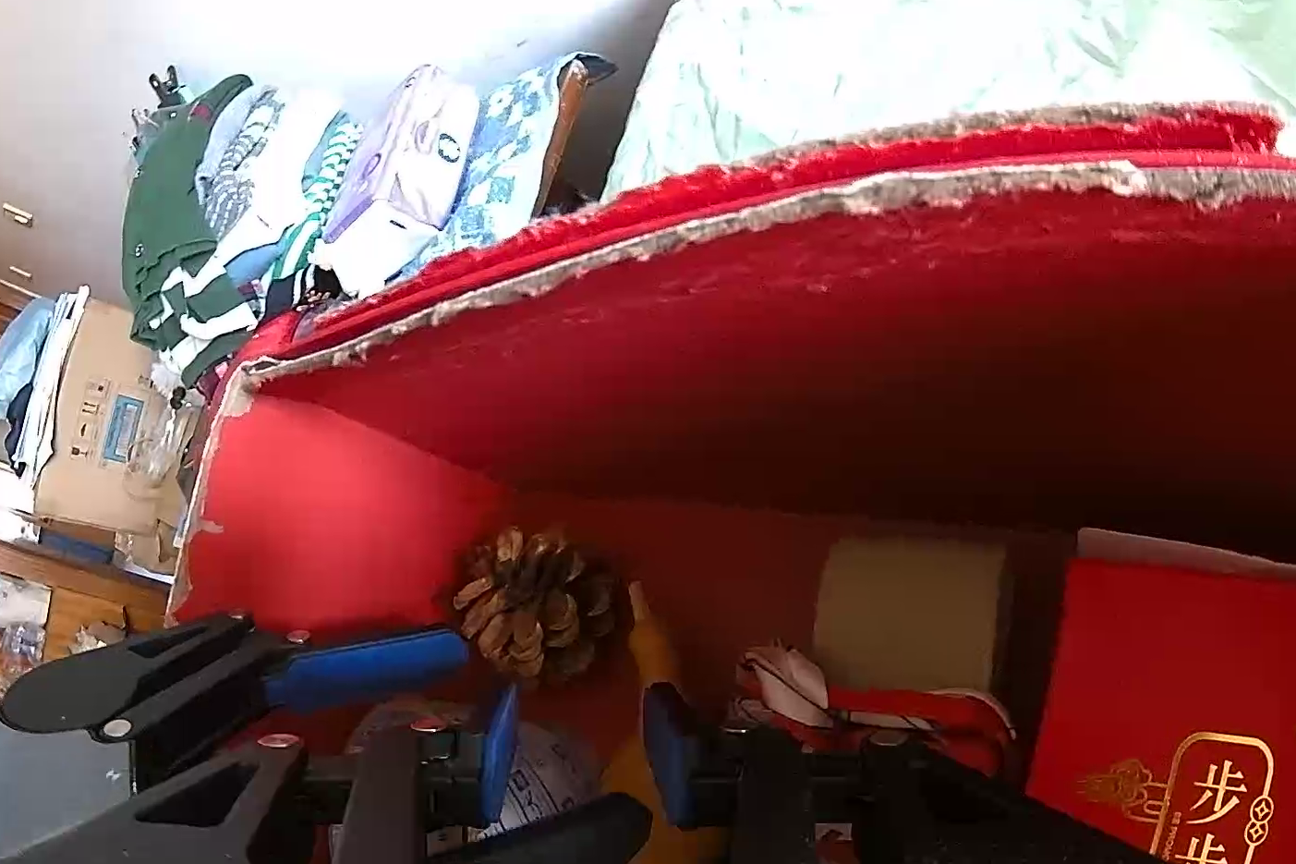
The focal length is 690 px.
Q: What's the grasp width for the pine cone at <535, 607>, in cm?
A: 5.6 cm
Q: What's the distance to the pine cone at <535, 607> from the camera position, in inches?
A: 9.0 in
